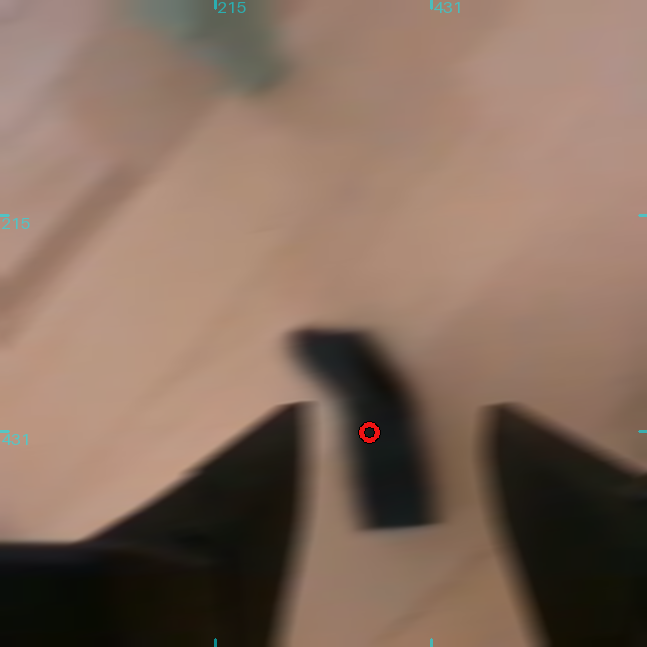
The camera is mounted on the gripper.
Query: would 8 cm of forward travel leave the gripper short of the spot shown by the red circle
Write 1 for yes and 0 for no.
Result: 0
